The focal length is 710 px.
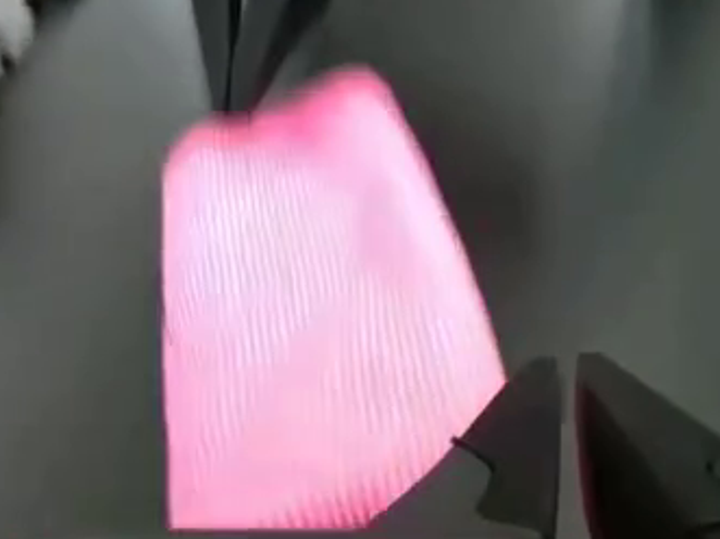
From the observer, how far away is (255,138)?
21.1cm

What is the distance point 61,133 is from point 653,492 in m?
0.277

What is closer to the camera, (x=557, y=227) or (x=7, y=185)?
(x=557, y=227)

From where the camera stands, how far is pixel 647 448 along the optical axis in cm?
6.9

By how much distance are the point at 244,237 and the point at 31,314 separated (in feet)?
0.271

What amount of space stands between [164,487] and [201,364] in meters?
0.038

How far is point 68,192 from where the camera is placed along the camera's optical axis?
0.881 ft

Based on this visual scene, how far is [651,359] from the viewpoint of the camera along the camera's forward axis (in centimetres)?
18.5

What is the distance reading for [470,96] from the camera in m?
0.273

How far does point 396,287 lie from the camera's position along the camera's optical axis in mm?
174

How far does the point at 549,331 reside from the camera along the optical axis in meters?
0.197

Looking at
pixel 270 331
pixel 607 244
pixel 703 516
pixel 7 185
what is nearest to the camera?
pixel 703 516

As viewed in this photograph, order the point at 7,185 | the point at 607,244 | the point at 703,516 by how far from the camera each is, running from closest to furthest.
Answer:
the point at 703,516
the point at 607,244
the point at 7,185

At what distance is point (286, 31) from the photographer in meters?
0.210

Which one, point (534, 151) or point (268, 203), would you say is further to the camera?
point (534, 151)

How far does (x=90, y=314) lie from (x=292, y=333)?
86 mm

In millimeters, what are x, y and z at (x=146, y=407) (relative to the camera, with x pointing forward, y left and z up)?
(204, 56, -37)

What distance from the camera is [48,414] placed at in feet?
0.682

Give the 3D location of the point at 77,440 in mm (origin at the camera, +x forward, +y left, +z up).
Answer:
(201, 72, -44)

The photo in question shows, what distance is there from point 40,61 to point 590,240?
248 mm

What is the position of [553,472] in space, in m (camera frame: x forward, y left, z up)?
(0.068, -0.019, -0.020)

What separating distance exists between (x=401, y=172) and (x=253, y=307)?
0.055 m

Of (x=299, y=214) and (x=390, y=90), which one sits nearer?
(x=299, y=214)
